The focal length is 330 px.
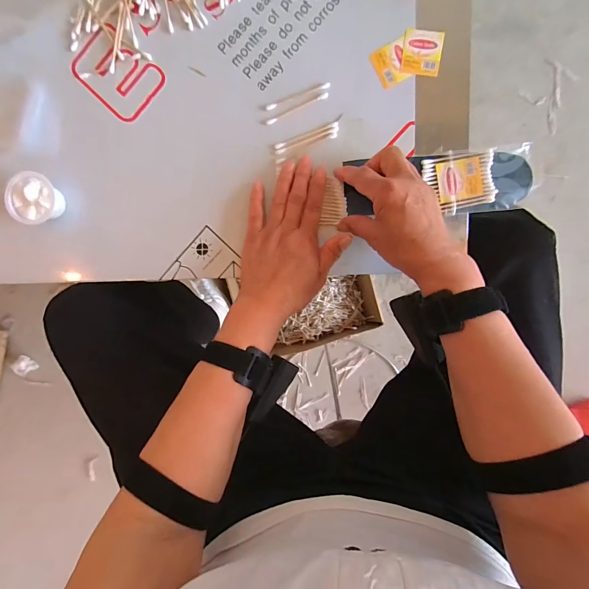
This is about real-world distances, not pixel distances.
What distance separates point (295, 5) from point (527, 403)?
16.84 inches

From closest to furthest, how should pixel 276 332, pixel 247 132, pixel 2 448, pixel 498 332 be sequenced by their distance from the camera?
pixel 498 332, pixel 276 332, pixel 247 132, pixel 2 448

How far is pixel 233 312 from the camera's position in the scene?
32.2 cm

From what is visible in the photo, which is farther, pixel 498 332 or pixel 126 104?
pixel 126 104

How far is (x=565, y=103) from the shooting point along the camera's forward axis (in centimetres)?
76.0

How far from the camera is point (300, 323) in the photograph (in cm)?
78.1

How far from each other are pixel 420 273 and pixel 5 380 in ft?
3.492

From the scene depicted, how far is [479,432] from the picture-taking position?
25.1cm

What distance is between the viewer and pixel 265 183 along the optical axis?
1.188 feet

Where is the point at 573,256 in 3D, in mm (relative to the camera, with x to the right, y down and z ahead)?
(709, -97, 837)

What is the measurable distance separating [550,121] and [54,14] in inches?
37.43

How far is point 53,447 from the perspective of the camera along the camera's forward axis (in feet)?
3.290

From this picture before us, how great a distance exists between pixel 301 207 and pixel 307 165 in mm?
47

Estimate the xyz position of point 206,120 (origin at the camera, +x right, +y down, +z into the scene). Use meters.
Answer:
(-0.097, -0.192, 0.363)

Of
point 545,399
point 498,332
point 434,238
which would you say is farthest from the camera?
point 434,238

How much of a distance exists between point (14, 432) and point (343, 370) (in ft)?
3.062

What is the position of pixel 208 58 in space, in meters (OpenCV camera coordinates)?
(-0.092, -0.253, 0.354)

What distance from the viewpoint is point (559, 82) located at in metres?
0.758

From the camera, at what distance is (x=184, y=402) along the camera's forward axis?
0.289 m

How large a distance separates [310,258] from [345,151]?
0.126 m

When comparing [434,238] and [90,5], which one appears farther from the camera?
[90,5]

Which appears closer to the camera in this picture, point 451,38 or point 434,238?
point 434,238

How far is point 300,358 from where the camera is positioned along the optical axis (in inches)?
32.72
